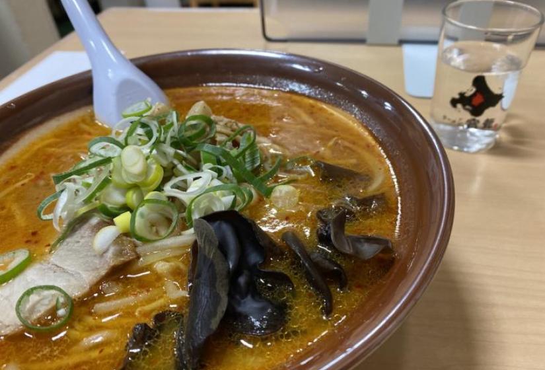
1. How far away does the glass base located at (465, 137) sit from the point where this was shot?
Approximately 44.7cm.
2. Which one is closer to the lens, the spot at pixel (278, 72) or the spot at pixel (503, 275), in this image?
The spot at pixel (503, 275).
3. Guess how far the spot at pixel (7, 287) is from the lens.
Approximately 32.9cm.
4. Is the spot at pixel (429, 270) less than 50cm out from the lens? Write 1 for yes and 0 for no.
1
